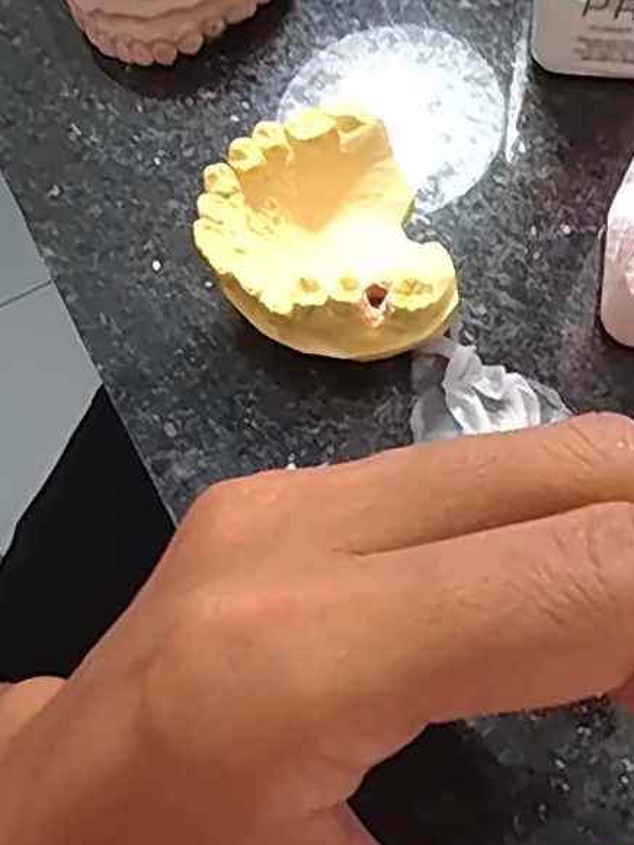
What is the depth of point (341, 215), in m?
0.173
